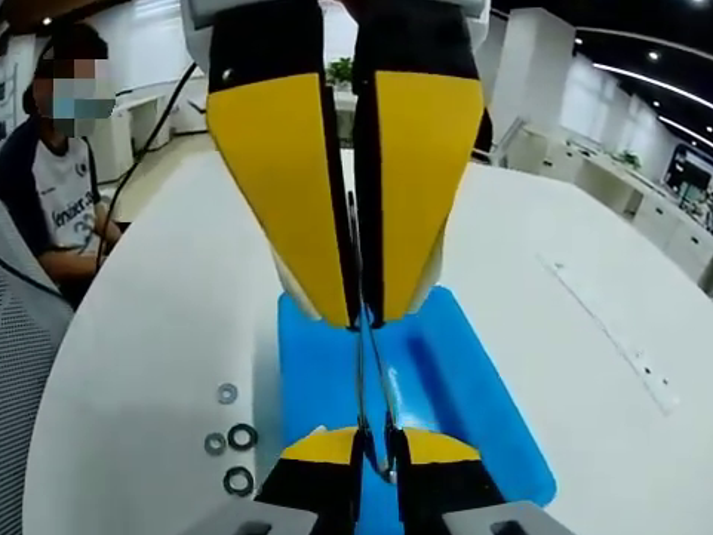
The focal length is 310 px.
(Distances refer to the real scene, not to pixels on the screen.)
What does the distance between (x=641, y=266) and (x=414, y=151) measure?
2.274 ft

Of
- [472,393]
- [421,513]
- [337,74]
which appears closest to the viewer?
[421,513]

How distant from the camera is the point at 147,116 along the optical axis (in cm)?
291.2

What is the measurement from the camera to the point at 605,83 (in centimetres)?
325.1

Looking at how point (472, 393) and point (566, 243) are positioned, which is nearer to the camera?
point (472, 393)

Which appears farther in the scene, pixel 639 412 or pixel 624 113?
pixel 624 113

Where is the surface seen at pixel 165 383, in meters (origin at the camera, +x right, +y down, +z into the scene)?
(-0.140, 0.080, 0.185)

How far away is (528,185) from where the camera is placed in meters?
0.708

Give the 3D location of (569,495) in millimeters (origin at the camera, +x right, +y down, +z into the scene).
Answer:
(140, 152, 131)

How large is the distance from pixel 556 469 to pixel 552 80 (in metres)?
4.774

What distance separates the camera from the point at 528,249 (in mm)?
407

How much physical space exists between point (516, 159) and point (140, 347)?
156.51 inches

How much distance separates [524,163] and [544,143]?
0.397 meters

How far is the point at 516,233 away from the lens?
0.446 metres

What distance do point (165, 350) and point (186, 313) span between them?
0.142ft

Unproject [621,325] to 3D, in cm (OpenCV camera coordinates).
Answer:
(33.1, 6.7, 28.5)

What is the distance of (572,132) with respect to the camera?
146.84 inches

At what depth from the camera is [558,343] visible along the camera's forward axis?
0.838 feet

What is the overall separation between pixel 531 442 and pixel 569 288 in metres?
0.293

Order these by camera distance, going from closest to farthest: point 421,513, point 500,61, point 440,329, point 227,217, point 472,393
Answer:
point 421,513 → point 472,393 → point 440,329 → point 227,217 → point 500,61

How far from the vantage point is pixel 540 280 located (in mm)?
344

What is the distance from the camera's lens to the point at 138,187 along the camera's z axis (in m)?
2.317

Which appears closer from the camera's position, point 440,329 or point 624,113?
point 440,329
